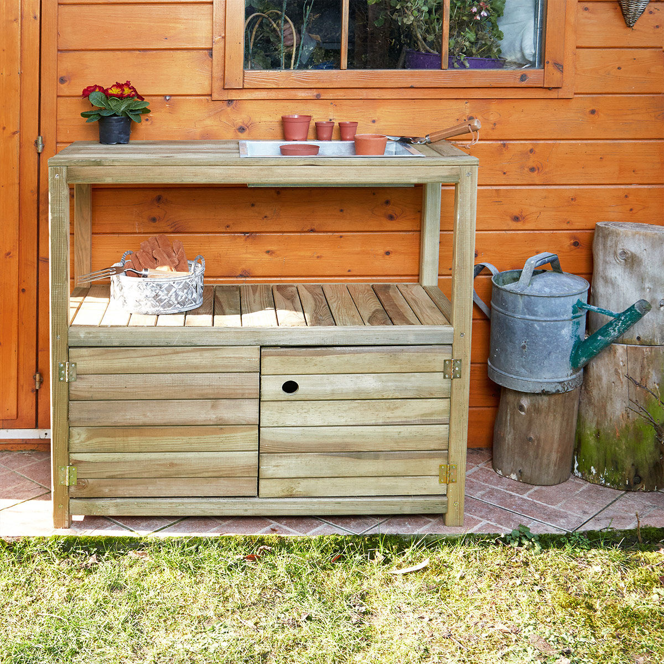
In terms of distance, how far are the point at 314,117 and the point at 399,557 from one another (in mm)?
1663

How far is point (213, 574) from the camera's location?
8.48 feet

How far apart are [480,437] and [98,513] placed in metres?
1.63

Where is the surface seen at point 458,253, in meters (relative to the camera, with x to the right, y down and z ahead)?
(0.42, -0.26, 2.77)

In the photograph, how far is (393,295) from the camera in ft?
10.4

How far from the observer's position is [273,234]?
3.32 metres

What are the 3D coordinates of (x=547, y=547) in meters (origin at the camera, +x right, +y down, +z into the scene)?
(0.73, 0.73, 2.80)

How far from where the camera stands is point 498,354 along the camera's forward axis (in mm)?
3295

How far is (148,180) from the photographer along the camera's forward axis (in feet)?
8.80

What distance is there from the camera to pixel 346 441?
2.87m

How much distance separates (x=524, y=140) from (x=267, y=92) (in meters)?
1.02

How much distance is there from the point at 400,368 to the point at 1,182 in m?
1.71

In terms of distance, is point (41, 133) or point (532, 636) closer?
point (532, 636)

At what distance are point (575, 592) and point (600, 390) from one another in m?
0.98

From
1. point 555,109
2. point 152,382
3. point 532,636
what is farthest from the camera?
point 555,109

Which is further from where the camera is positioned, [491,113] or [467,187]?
[491,113]

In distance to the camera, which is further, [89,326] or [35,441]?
[35,441]

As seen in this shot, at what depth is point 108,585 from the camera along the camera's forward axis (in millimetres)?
2502

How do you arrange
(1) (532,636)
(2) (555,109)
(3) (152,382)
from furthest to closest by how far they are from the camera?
(2) (555,109)
(3) (152,382)
(1) (532,636)

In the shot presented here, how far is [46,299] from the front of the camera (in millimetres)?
3324

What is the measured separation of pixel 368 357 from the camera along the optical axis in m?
2.81

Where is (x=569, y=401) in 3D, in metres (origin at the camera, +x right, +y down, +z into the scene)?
(0.93, 0.27, 3.27)

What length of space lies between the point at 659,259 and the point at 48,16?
96.7 inches
